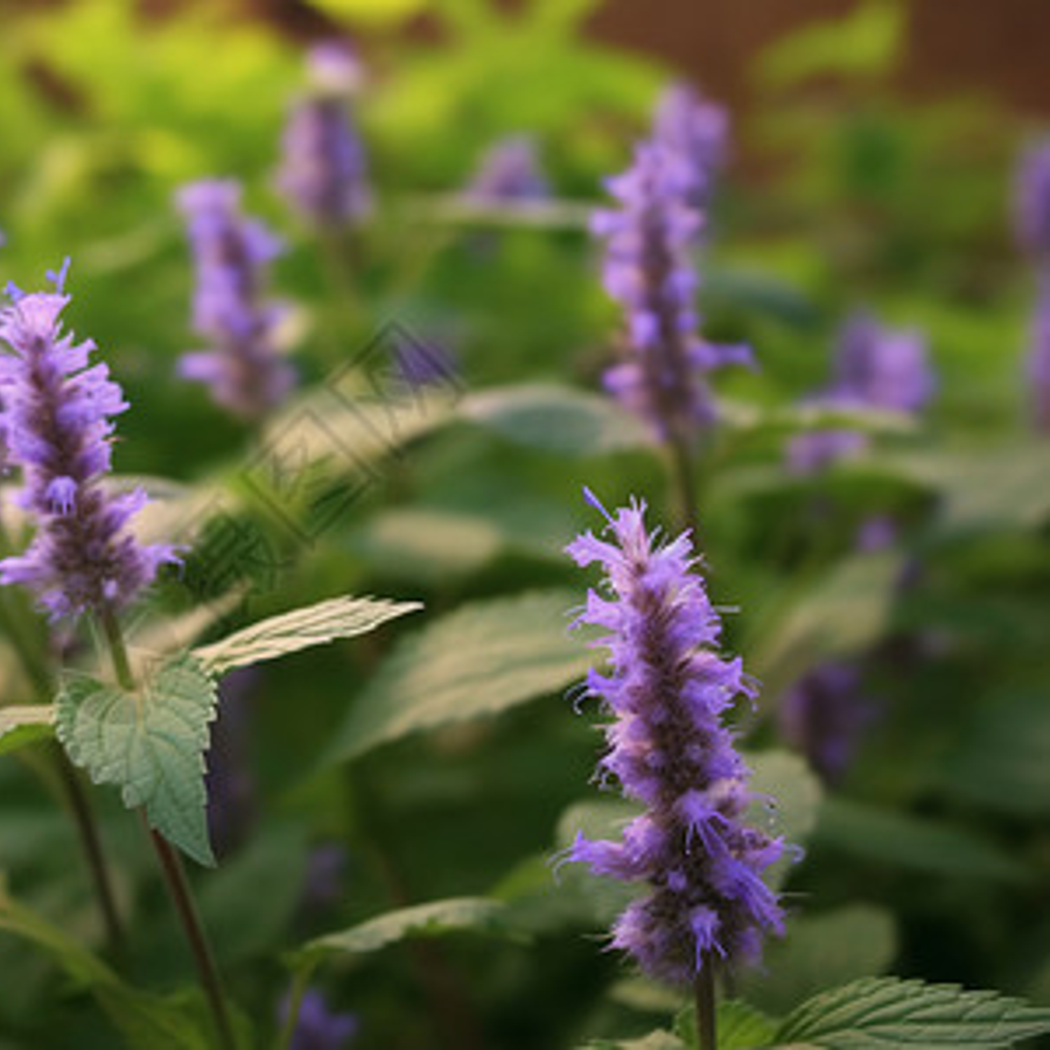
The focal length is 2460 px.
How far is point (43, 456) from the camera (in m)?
0.396
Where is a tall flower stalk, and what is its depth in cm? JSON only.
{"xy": [659, 306], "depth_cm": 50.9}
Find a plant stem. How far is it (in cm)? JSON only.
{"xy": [64, 768], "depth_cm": 48.1}
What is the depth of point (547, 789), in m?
0.583
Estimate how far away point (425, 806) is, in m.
0.600
